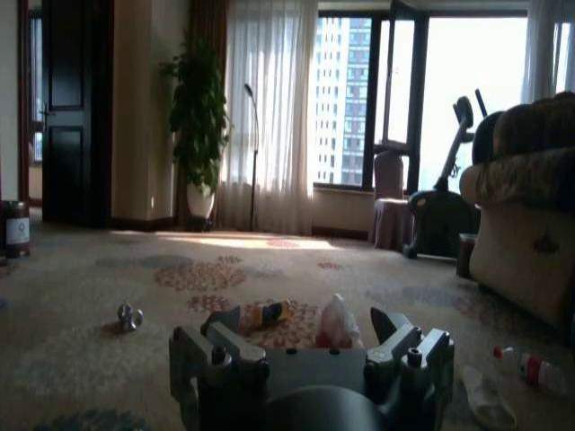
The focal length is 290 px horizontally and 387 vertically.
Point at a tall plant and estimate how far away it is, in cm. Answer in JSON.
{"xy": [199, 117], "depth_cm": 319.7}
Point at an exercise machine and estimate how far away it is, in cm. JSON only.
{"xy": [444, 215], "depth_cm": 290.9}
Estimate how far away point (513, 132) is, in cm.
176.5
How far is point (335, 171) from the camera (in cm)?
397.7
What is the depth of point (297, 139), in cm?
381.7
